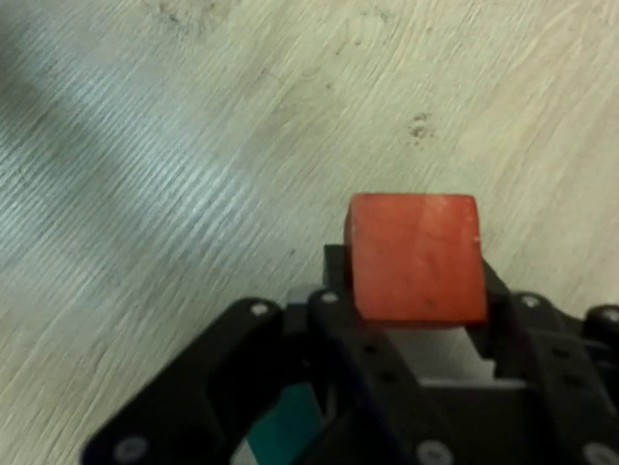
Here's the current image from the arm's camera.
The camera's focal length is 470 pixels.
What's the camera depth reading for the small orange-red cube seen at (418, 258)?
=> about 14.0 centimetres
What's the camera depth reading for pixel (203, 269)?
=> about 28.2 centimetres
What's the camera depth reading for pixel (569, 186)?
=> about 31.8 centimetres
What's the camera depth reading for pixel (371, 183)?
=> about 30.3 centimetres
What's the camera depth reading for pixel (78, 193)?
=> about 27.9 centimetres
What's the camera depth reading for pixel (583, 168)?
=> about 32.2 centimetres
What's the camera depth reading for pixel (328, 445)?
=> about 8.1 centimetres
